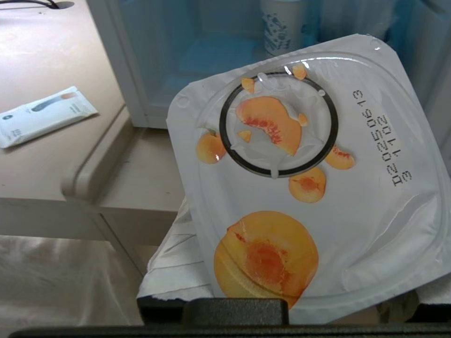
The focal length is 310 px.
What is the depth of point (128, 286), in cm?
68.4
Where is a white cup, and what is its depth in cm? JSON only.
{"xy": [276, 19], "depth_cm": 40.0}
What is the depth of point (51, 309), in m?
0.725
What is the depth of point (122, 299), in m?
0.686
